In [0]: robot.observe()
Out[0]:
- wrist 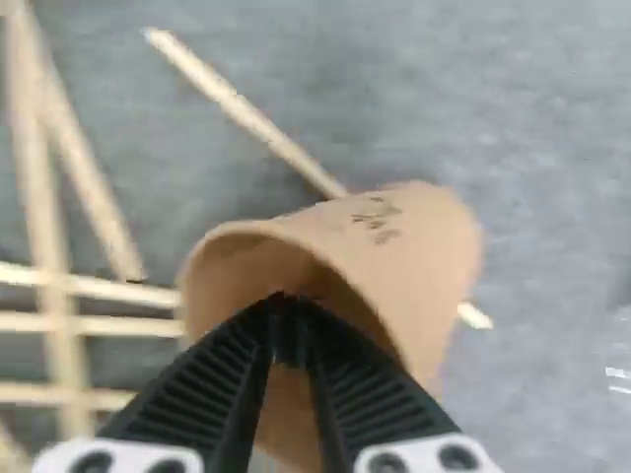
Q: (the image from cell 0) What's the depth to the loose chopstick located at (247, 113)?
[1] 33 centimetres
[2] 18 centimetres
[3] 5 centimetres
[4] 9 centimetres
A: 2
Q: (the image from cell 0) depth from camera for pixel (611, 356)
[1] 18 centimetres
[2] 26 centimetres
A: 2
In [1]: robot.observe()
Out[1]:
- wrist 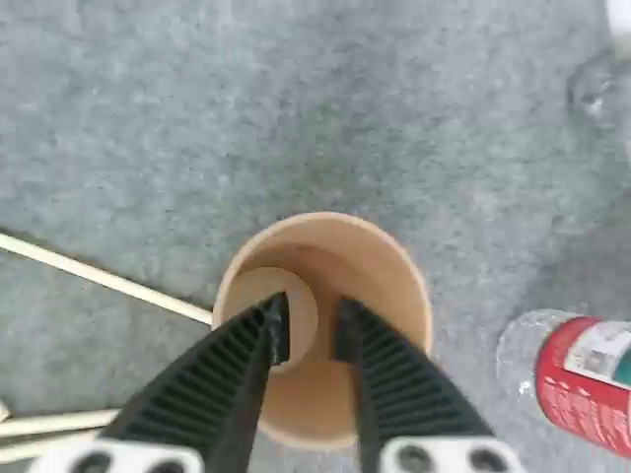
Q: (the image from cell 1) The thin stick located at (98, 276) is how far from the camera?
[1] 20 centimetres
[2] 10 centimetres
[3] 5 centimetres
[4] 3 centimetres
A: 1
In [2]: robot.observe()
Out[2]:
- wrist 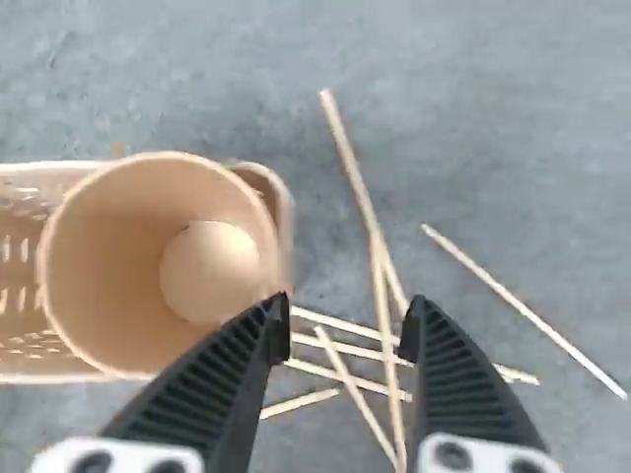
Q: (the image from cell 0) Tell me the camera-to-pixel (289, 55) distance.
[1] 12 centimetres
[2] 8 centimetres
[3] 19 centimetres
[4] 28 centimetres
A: 3
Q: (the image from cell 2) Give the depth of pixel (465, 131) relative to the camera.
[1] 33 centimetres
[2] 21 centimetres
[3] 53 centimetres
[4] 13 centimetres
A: 1
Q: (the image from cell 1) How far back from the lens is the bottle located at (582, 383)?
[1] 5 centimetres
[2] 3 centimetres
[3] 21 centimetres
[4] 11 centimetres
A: 3
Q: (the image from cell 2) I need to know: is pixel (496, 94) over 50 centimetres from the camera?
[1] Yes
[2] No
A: 2
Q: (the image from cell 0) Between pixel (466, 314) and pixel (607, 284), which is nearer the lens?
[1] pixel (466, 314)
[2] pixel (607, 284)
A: 1
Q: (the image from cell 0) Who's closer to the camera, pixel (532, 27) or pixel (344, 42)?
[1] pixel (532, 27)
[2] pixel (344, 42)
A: 2
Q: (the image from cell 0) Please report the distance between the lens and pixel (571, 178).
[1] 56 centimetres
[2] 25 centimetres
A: 2
